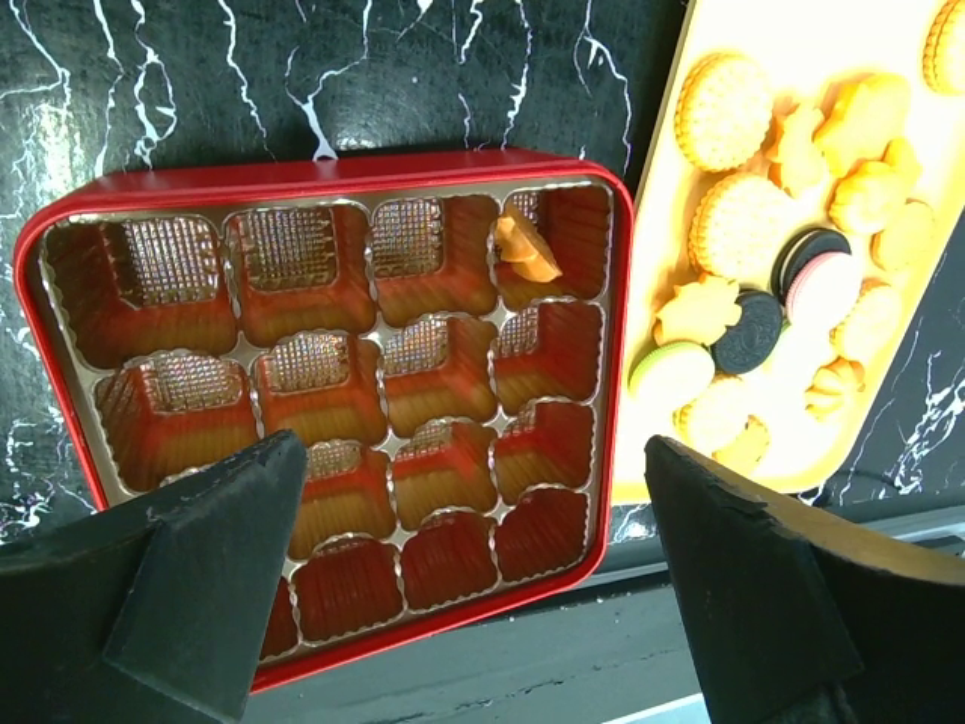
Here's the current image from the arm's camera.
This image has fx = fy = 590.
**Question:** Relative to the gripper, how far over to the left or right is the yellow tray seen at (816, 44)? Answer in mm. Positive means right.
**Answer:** +153

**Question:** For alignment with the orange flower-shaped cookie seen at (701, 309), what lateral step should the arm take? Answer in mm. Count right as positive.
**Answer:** +105

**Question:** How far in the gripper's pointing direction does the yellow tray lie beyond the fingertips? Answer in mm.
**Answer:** 206

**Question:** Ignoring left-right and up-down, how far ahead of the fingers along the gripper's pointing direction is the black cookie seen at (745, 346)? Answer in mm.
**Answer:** 128

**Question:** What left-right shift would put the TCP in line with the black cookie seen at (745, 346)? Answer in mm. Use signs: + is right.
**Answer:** +139

